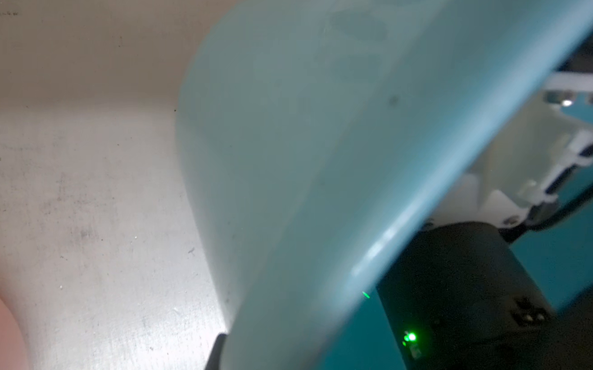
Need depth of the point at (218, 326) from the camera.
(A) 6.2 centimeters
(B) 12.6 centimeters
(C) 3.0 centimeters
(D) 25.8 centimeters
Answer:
D
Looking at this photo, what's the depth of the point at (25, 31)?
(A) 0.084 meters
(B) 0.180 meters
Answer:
B
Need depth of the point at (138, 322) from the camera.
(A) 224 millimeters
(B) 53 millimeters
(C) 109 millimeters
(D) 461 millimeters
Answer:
A
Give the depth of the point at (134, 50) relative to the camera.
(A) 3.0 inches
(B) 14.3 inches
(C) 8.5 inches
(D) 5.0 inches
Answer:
C
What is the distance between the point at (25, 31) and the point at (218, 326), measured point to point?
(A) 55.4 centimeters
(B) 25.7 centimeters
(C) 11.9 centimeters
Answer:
B
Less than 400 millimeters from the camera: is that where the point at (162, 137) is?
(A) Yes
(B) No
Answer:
A
